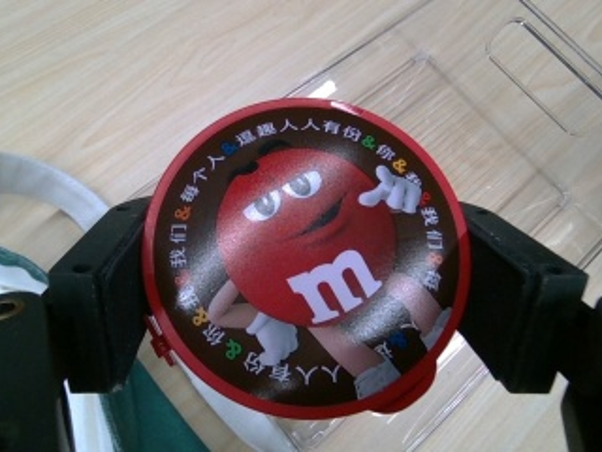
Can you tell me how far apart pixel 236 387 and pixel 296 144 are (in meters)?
0.04

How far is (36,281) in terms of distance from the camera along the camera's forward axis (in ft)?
0.53

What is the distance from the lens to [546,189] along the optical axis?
30.6cm

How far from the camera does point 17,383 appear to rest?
49 mm

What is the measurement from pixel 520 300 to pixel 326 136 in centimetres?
4.4

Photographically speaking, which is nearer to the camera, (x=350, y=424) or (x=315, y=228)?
(x=315, y=228)

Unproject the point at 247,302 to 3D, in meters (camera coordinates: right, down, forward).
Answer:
(-0.009, 0.012, 0.066)

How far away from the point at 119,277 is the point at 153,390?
175 millimetres

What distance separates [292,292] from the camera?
6.7 cm

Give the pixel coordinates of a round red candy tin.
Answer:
(305, 255)

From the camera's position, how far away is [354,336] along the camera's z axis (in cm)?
6.7

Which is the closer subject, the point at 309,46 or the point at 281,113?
the point at 281,113

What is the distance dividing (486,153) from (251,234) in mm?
282

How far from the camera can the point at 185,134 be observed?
275mm

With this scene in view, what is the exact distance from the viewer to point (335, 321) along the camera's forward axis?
0.07 m

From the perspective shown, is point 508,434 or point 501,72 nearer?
point 508,434

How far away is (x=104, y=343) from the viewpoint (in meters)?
0.07

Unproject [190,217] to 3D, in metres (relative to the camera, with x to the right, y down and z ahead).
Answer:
(-0.019, -0.001, 0.069)
